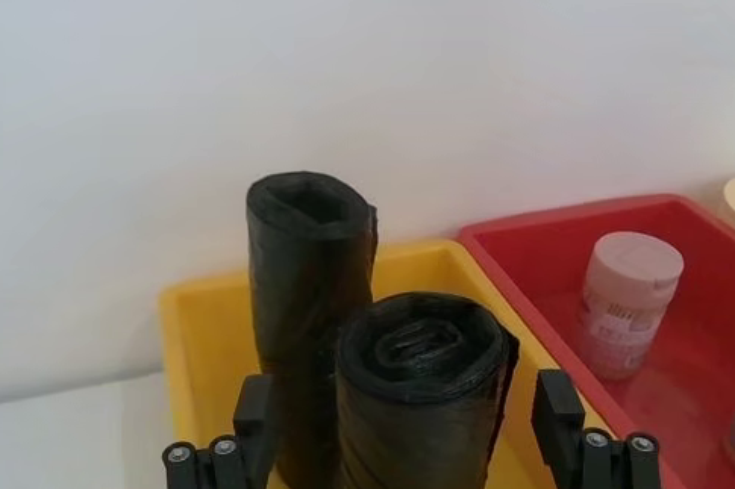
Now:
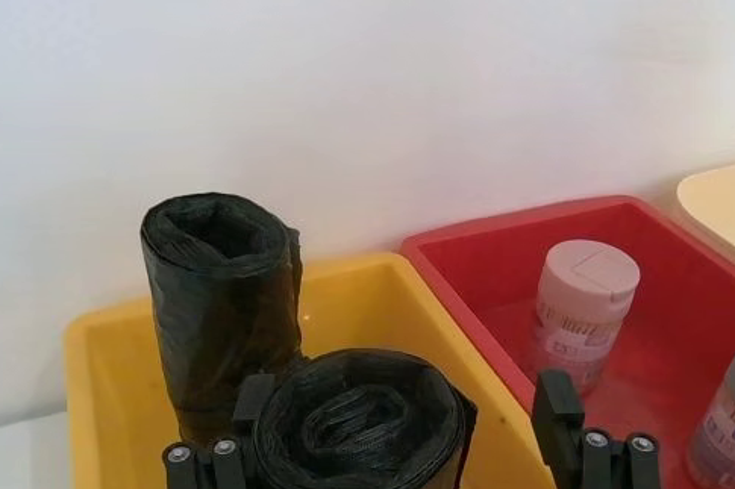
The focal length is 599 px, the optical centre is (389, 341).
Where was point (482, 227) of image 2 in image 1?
[534, 219]
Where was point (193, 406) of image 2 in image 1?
[280, 357]
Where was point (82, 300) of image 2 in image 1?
[173, 273]
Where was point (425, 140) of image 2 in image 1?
[484, 135]
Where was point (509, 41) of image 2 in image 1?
[566, 45]
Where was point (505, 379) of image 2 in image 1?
[552, 352]
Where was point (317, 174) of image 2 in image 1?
[385, 165]
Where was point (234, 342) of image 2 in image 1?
[320, 298]
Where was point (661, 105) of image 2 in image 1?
[710, 106]
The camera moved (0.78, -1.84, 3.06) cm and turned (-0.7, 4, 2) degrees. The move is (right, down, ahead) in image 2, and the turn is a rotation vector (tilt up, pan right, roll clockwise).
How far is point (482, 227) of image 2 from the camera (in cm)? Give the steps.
In image 1: (534, 219)
Lens distortion: small
With the camera's turn undone = (534, 219) rotated by (0.7, -4, -2) degrees = (486, 209)
Disparity in y = 209 - 227 = -18 px
Pixels from centre = 209 - 341 = -132 px
Depth = (focal length · move down - pixels from centre · move ahead) / disparity = (599 · (-1.84) - (-132) · 3.06) / (-18) = (-1102.16 - (-403.92)) / (-18) = -698.24 / (-18) = 38.8 cm
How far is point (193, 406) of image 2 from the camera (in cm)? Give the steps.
In image 1: (280, 357)
Lens distortion: small
With the camera's turn undone = (280, 357) rotated by (0.7, -4, -2) degrees = (237, 354)
Disparity in y = 354 - 406 = -52 px
Pixels from centre = 354 - 341 = 13 px
Depth = (focal length · move down - pixels from centre · move ahead) / disparity = (599 · (-1.84) - 13 · 3.06) / (-52) = (-1102.16 - 39.78) / (-52) = -1141.94 / (-52) = 22.0 cm
